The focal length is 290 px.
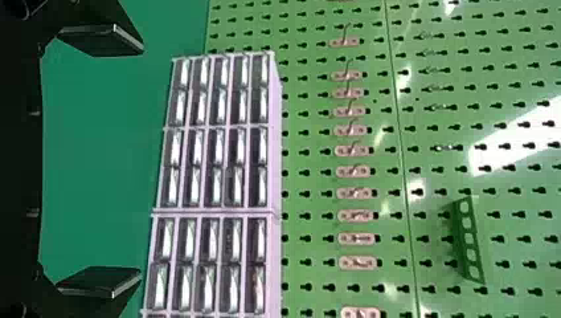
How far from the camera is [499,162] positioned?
2.040ft

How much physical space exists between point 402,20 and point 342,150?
0.393 meters

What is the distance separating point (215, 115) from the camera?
0.567 meters

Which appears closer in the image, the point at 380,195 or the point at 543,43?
the point at 380,195

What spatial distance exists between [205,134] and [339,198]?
32.0 cm

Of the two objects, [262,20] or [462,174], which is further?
[262,20]

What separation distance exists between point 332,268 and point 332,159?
9.43 inches

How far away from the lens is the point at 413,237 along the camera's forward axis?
1.977 ft

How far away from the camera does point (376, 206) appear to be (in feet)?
2.064

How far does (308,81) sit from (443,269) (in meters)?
0.521

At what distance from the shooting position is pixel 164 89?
58.6 cm

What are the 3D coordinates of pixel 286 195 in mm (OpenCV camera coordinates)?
(11, 79, 669)

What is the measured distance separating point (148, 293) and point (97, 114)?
1.007ft

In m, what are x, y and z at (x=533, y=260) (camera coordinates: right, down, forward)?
(0.503, 0.197, 0.564)

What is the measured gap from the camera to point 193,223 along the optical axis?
510mm

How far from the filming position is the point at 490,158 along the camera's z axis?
62.6 cm

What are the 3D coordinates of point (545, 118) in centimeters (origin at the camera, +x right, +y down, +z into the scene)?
(59.2, -9.7, 63.4)

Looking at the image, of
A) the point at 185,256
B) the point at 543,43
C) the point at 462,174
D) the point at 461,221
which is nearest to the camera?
the point at 185,256

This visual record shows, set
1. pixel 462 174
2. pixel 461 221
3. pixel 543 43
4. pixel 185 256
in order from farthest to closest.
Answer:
pixel 543 43
pixel 462 174
pixel 461 221
pixel 185 256

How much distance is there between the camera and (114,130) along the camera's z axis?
0.434m

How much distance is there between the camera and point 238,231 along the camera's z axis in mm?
494

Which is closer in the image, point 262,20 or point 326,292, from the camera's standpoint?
point 326,292

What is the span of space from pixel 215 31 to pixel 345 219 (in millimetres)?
623
